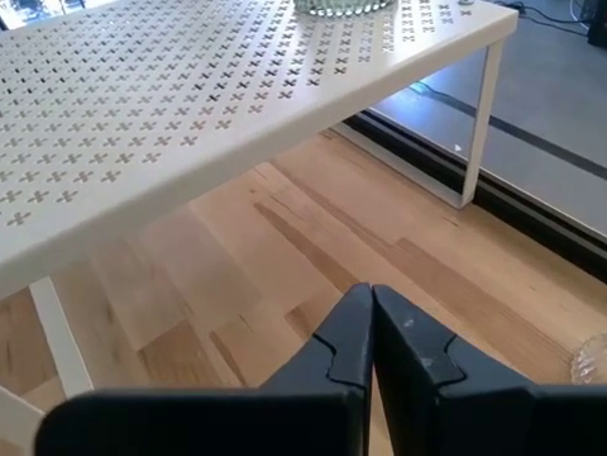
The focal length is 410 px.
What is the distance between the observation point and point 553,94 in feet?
6.273

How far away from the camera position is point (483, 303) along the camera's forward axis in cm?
27.1

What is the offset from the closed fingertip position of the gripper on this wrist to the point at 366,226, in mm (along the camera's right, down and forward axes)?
(33, -20, 228)

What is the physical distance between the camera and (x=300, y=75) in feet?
0.655

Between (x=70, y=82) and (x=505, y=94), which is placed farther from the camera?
(x=505, y=94)

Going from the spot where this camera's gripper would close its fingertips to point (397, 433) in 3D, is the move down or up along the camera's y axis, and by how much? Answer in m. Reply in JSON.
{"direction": "down", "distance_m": 0.021}

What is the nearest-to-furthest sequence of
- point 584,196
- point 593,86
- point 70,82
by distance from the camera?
point 70,82 → point 584,196 → point 593,86

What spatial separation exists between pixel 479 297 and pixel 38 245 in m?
0.252

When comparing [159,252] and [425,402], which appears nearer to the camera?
[425,402]

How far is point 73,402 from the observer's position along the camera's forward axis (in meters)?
0.035

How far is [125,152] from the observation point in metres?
0.172

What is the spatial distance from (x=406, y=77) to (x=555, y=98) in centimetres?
212.6

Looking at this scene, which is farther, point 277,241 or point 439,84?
point 439,84

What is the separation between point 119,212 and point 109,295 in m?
0.196

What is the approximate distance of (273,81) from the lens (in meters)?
0.200

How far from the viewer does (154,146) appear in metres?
0.174

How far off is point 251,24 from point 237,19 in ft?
0.045

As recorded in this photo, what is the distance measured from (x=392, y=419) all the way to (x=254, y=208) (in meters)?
0.299

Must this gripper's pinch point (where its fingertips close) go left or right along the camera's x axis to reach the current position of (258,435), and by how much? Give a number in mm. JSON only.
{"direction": "left", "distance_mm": 23}

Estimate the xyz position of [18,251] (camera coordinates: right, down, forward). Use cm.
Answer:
(-9.2, 0.8, 13.9)

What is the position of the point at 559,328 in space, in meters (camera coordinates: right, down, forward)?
(0.166, 0.065, 0.250)

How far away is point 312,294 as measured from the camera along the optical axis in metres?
0.296

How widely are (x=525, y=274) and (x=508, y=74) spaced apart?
222.6 centimetres

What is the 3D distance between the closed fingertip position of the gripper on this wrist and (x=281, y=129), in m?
0.095

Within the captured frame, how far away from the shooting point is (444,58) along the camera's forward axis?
21.0cm

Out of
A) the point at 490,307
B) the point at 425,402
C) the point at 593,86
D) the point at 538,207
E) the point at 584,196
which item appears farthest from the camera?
the point at 593,86

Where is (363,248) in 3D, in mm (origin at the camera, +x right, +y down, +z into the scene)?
(48, 16, 319)
